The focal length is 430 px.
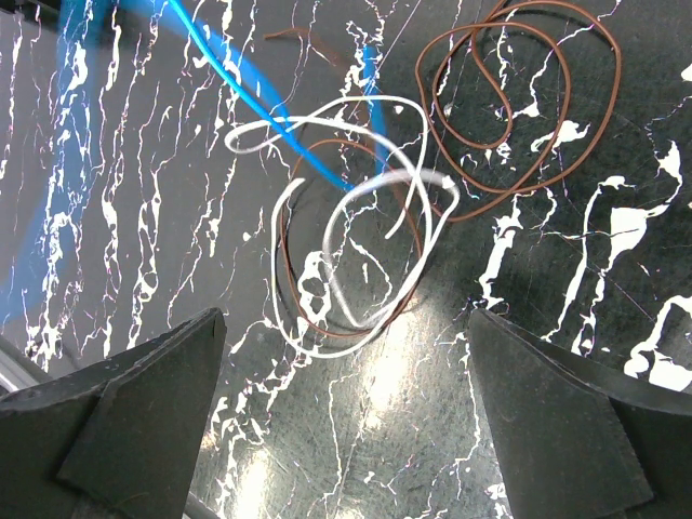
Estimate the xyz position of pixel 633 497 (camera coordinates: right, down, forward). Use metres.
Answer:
(0.045, 0.037, 0.066)

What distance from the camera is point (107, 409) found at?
0.08 metres

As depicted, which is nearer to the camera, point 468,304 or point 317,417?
point 468,304

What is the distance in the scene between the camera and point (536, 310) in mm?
191

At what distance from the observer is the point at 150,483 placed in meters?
0.09

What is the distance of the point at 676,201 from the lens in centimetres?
16.6

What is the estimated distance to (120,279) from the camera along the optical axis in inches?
13.73

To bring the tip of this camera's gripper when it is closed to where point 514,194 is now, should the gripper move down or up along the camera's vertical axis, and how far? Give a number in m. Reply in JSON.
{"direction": "up", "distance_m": 0.052}

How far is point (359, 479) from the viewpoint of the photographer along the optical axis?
0.783ft

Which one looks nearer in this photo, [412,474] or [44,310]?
[412,474]

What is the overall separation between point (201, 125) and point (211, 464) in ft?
0.79

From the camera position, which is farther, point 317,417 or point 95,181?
point 95,181

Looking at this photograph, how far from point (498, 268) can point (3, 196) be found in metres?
0.52

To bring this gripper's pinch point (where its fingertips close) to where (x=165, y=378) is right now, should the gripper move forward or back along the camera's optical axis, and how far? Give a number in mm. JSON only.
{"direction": "back", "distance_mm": 48}

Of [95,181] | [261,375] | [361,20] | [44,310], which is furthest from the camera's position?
[44,310]

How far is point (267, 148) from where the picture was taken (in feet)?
0.88

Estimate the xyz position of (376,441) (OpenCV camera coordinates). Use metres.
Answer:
(0.015, 0.098, 0.233)

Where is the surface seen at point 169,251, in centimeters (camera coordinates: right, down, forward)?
(-13.6, -1.0, 31.7)

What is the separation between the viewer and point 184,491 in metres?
0.11

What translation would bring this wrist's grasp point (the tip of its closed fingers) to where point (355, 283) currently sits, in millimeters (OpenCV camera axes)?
(5, -8, 89)

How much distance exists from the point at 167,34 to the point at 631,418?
14.51 inches

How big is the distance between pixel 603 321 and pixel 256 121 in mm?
226

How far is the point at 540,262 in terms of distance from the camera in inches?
7.50

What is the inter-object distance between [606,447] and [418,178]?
0.17m

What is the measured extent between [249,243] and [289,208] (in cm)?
3.9

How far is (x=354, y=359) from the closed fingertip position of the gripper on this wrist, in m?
0.10

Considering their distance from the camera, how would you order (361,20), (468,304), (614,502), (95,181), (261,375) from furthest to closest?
(95,181), (261,375), (361,20), (468,304), (614,502)
